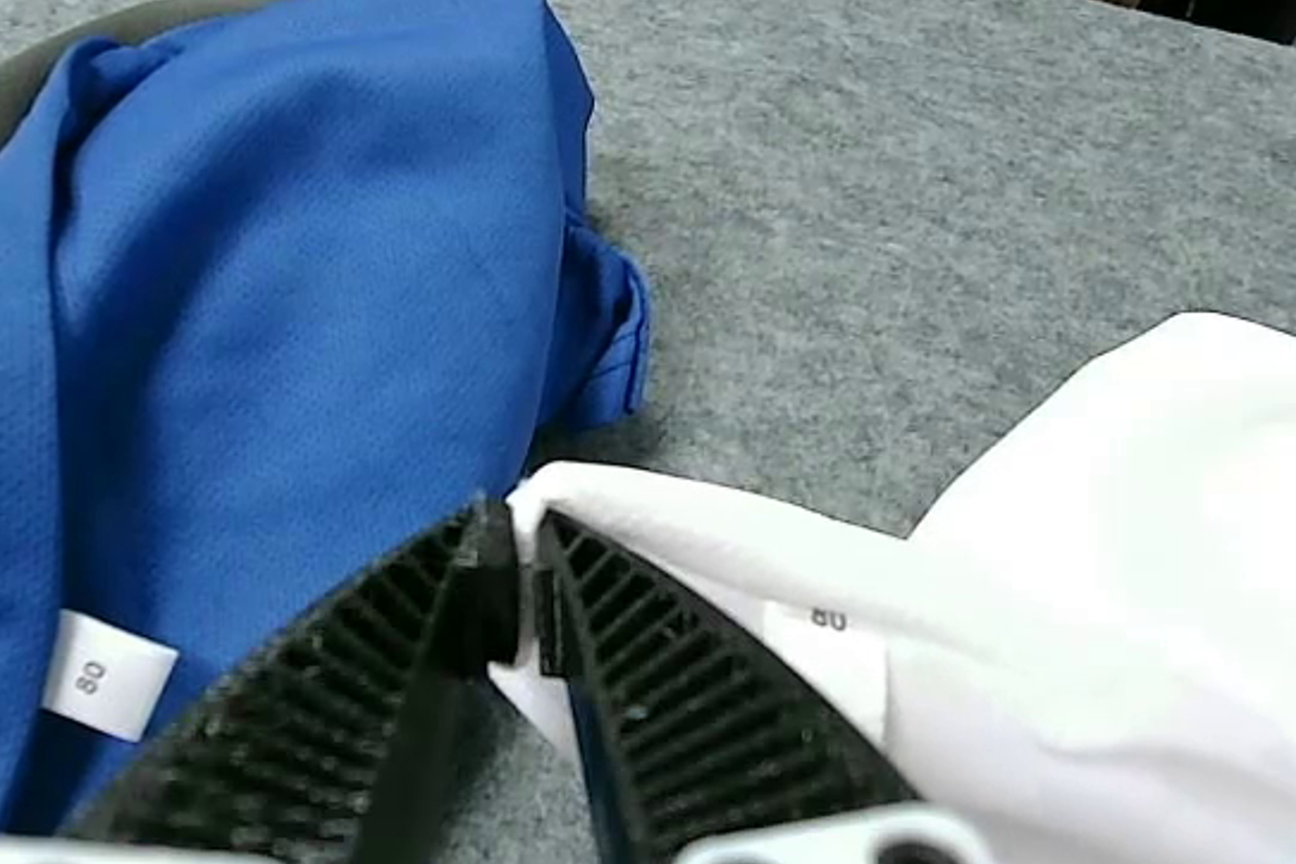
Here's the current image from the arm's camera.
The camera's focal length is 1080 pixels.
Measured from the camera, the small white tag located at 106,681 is 16 cm away.
